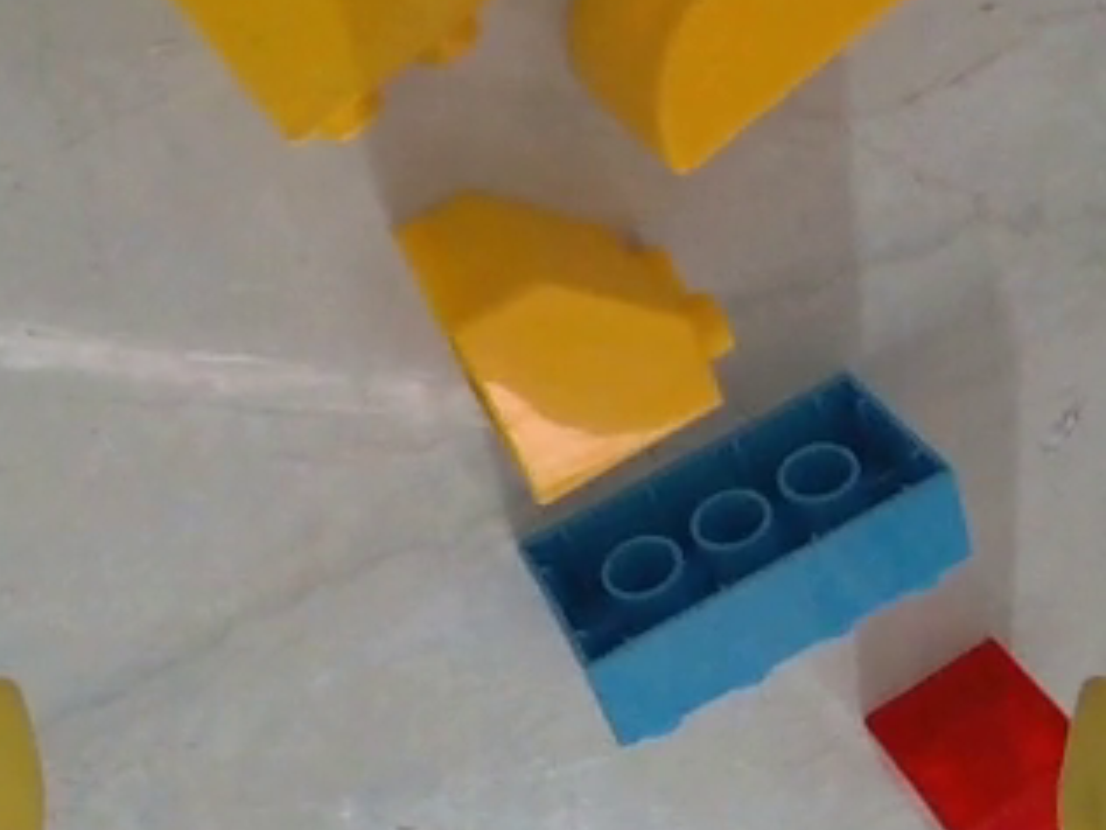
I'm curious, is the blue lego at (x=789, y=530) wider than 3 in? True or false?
False.

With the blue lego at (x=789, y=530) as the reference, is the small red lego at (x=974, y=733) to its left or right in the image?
right

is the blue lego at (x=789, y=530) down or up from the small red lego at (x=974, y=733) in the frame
up

